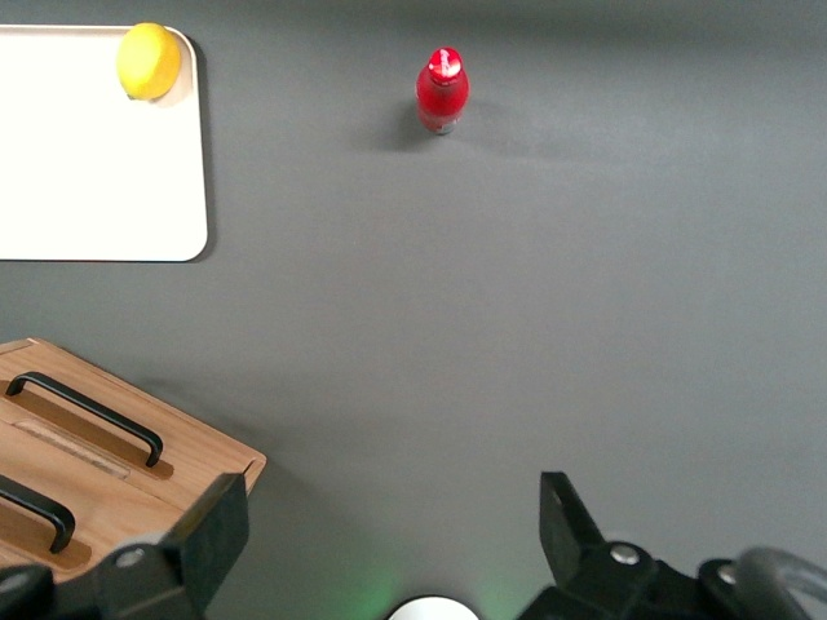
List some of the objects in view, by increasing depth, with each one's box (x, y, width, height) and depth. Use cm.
1. red bottle: [416, 48, 54, 86], 44.3 cm
2. wooden box: [0, 338, 266, 243], 46.5 cm
3. yellow lemon: [116, 22, 65, 77], 53.0 cm
4. white tray: [0, 25, 207, 236], 59.1 cm

